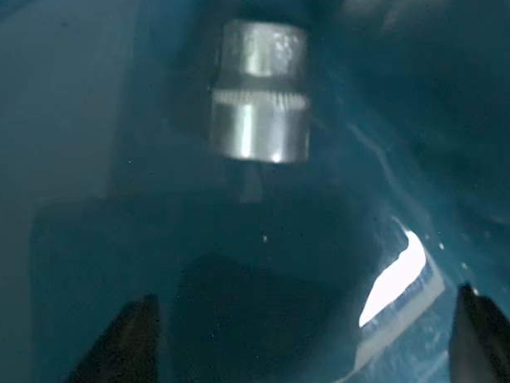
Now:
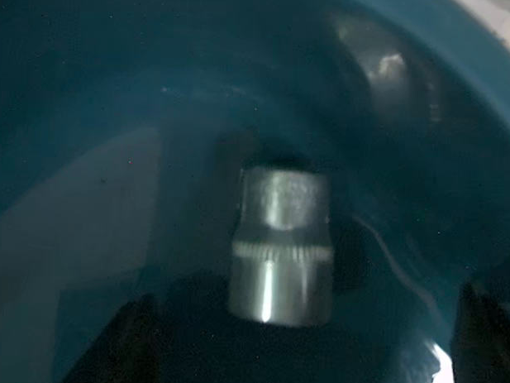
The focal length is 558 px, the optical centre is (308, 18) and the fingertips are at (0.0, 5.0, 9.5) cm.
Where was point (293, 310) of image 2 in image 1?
[271, 149]
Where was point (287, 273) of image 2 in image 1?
[265, 116]
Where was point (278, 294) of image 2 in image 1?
[257, 135]
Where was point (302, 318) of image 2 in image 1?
[281, 156]
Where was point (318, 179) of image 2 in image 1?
[300, 32]
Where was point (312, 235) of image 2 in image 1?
[291, 83]
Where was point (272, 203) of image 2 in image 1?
[252, 53]
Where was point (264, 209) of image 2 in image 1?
[244, 59]
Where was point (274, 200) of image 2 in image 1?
[255, 50]
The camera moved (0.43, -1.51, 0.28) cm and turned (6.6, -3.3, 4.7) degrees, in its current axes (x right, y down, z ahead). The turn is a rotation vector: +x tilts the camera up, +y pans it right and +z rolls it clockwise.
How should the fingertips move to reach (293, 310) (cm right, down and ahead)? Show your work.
In image 1: (271, 149)
Lens distortion: small, but non-square pixels can throw off triangulation
Depth ~ 9.5 cm
Right of the camera ~ -0.3 cm
Down from the camera ~ 4.6 cm
From the fingertips = (right, down, depth) - fingertips = (-0.3, 4.6, 9.5) - (0.0, 5.0, 9.5) = (-0.3, -0.4, 0.0) cm
Is that point where the fingertips would close? yes
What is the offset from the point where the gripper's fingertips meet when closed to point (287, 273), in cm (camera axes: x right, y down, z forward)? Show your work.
In image 1: (265, 116)
Lens distortion: small, but non-square pixels can throw off triangulation
Depth ~ 9.5 cm
Right of the camera ~ -0.4 cm
Down from the camera ~ 4.1 cm
From the fingertips = (right, down, depth) - fingertips = (-0.4, 4.1, 9.5) - (0.0, 5.0, 9.5) = (-0.4, -0.9, 0.0) cm
Is that point where the fingertips would close? yes
